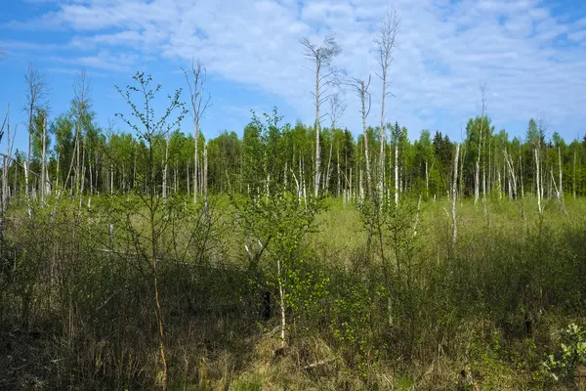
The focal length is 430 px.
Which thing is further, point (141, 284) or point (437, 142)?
point (437, 142)

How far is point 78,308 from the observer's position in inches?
219

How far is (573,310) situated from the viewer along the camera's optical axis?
23.6 feet

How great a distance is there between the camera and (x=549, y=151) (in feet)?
108

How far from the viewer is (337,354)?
5.93 meters

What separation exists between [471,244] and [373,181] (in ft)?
18.8

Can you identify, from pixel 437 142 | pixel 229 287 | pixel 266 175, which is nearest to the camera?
pixel 266 175

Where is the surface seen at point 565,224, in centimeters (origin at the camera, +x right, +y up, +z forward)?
(870, -92, 1359)

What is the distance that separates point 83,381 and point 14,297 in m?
2.19

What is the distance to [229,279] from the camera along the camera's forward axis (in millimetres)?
8508

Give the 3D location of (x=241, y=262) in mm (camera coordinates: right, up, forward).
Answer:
(-1112, -1451, 9242)

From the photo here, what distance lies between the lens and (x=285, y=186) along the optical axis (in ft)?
20.4

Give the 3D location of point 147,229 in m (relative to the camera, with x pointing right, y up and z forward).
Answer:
(-4.26, -0.99, 12.53)

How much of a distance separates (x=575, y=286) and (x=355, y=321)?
451 cm

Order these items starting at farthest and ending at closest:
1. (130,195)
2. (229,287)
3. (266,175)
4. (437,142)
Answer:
(437,142)
(229,287)
(266,175)
(130,195)

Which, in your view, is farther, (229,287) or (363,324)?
(229,287)

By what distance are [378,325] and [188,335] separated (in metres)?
2.91

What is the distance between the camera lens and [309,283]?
5.63m

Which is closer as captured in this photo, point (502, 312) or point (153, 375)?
point (153, 375)

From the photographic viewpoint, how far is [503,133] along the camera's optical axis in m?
38.5

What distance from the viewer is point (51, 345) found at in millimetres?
5812

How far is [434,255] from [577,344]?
535 centimetres

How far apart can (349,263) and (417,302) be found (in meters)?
4.46
